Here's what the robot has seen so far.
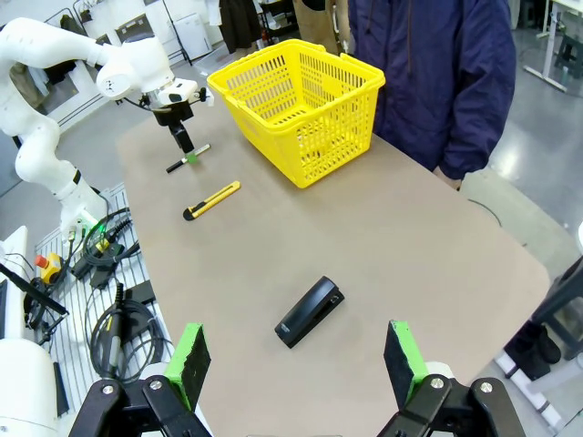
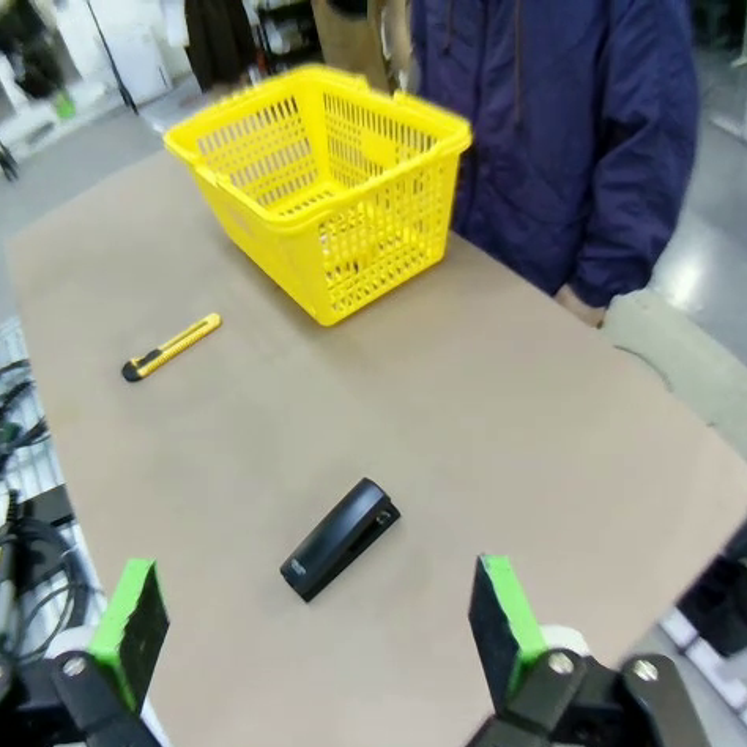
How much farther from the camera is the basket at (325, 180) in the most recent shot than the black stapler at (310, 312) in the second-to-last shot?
0.393 meters.
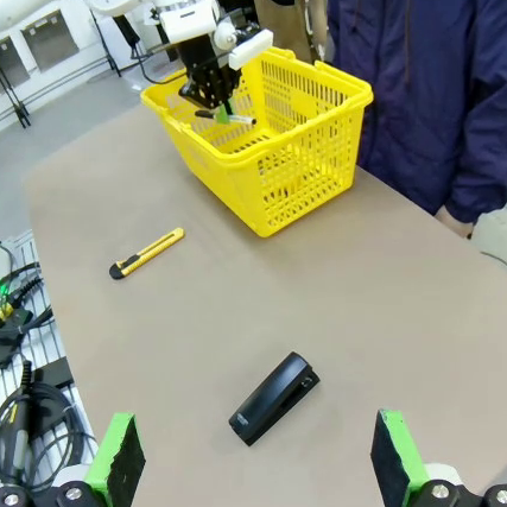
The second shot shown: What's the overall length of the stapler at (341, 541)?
0.114 meters.
